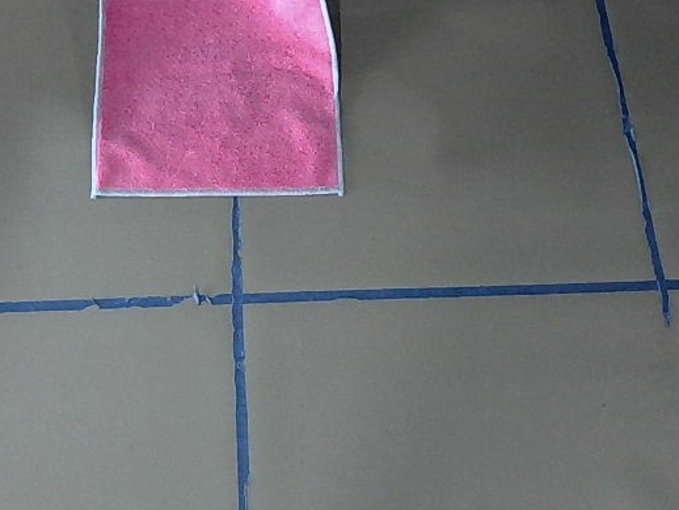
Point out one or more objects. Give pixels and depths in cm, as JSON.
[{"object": "pink towel", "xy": [205, 87], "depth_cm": 91.8}]
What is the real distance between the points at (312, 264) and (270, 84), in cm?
19.5
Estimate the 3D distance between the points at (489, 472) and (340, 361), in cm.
15.9
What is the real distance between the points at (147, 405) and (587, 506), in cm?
38.7
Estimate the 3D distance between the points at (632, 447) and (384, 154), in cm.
35.0
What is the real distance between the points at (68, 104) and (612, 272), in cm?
55.8
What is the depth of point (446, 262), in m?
0.85
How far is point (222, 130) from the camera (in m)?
0.90
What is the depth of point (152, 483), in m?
0.77
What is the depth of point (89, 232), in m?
0.85
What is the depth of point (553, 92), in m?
0.94
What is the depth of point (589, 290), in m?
0.85
